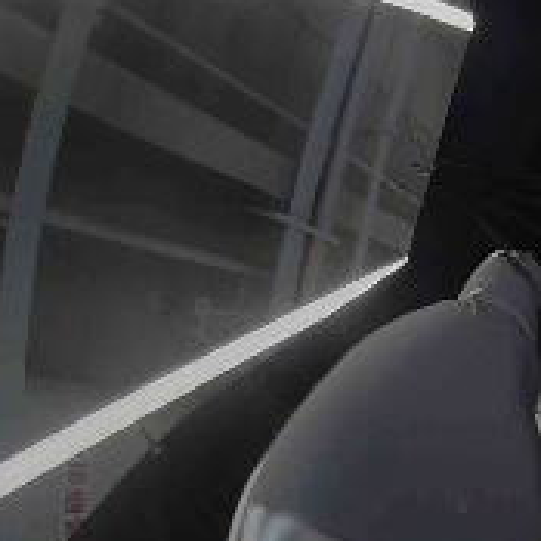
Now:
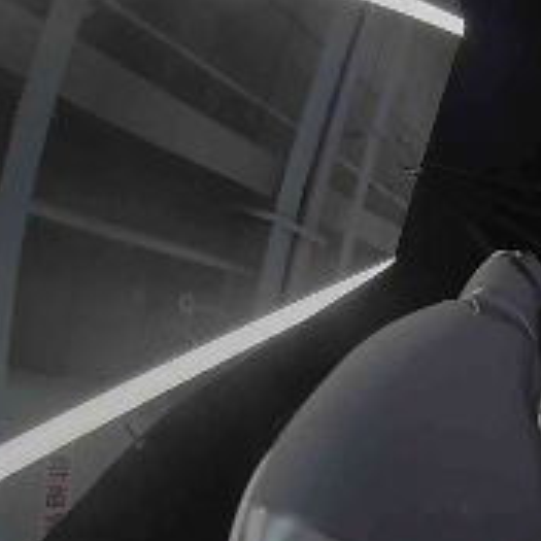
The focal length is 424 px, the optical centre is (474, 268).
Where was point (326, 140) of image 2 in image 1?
[338, 140]
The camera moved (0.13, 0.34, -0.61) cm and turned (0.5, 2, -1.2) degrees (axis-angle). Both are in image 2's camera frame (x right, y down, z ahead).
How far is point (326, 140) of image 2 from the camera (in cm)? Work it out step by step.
Match in image 1: (338, 140)
Lens distortion: too large to triangulate
Estimated depth: about 256.9 cm
